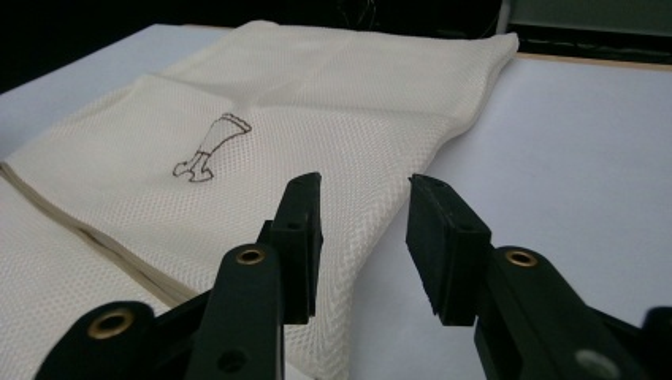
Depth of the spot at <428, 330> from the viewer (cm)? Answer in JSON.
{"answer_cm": 17.5}

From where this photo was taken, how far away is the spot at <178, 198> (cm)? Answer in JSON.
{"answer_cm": 26.2}

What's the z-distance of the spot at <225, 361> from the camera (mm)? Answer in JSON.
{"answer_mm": 47}

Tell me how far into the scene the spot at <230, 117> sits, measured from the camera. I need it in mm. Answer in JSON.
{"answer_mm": 310}

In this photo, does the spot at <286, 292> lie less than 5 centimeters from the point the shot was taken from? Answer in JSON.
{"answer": false}

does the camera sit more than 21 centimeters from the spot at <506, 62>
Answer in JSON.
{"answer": true}

